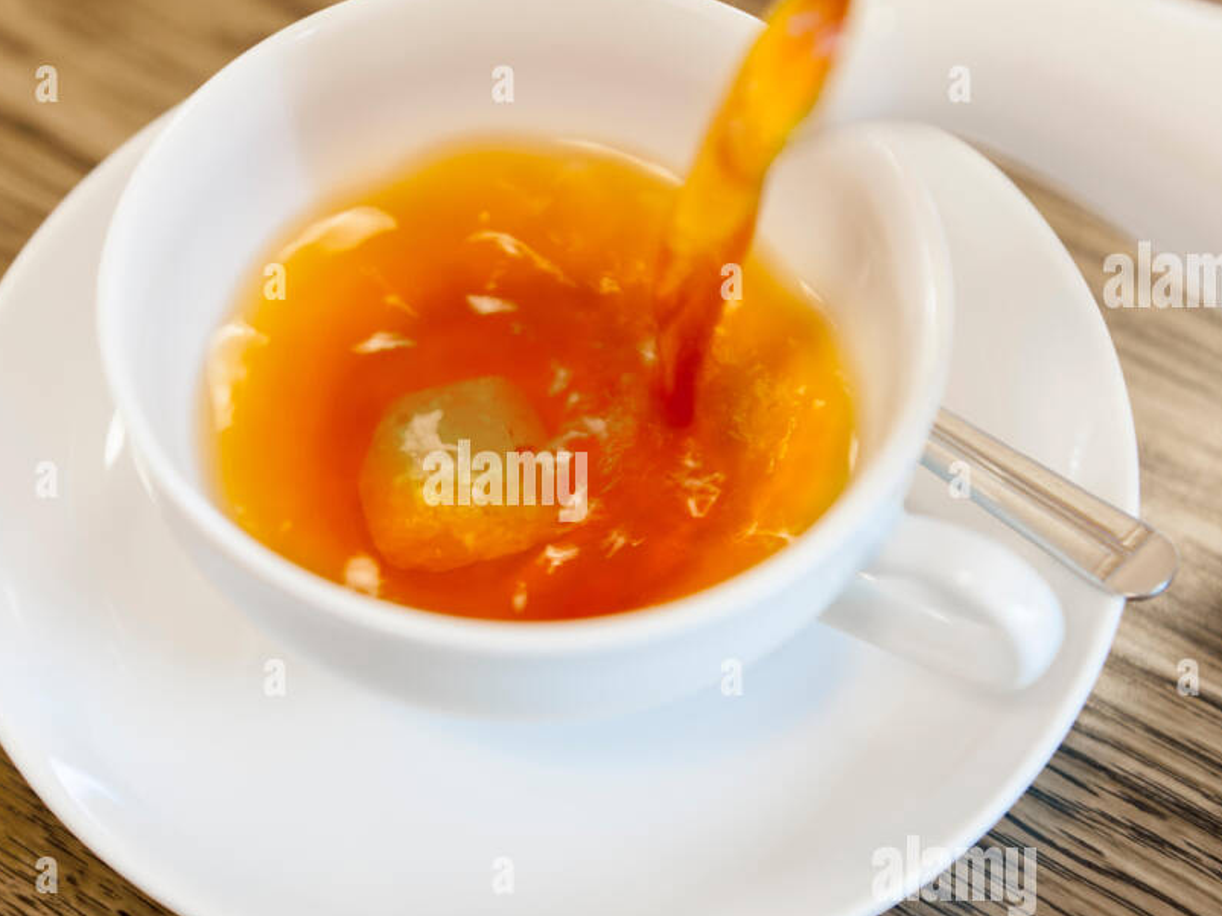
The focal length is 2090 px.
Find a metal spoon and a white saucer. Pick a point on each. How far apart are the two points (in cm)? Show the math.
Metal spoon: at (1053, 510), depth ≈ 26.7 cm
White saucer: at (440, 793), depth ≈ 26.2 cm
Offset across the image ≈ 8.6 cm
Depth offset = 26.7 − 26.2 = 0.5 cm
Distance = √(offset across the image² + depth offset²) = √(8.6² + 0.5²) = 8.6 cm
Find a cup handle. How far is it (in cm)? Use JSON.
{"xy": [953, 606], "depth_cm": 24.7}
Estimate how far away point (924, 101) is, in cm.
23.4
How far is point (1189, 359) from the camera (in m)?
0.309
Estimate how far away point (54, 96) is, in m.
0.343
